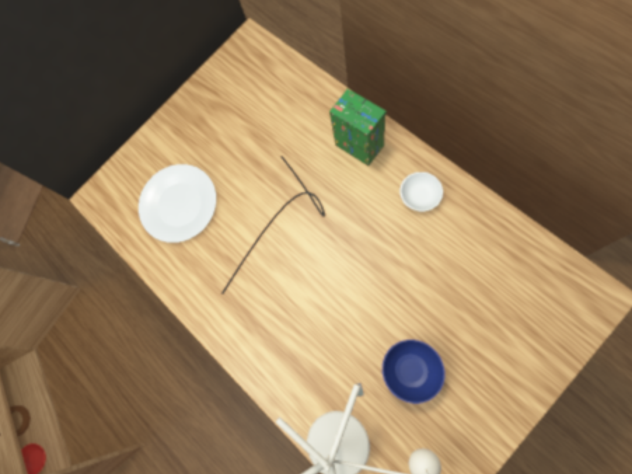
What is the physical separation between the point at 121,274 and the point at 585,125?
1.713m

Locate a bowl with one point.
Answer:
(421, 191)

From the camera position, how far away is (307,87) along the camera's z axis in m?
1.216

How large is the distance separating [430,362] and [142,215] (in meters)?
0.704

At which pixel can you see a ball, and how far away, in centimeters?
[423, 463], 87.3 centimeters

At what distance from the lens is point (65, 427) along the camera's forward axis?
1.949 m

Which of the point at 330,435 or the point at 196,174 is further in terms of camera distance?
the point at 196,174

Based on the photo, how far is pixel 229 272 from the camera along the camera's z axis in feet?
3.703

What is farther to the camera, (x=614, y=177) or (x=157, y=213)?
(x=614, y=177)

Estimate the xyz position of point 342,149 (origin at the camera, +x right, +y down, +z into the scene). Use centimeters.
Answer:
(6.0, -20.1, 116.1)

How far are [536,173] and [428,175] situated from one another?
0.697 m

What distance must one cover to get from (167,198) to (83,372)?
3.846 feet

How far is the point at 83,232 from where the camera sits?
2.134 metres

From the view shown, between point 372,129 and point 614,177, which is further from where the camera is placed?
point 614,177

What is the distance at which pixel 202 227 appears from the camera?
3.737 feet

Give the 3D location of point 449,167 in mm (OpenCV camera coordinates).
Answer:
(288, -153, 1132)

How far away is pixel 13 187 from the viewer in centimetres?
221.3

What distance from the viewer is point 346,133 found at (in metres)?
1.055

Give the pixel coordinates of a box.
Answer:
(358,126)

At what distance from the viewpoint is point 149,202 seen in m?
1.176
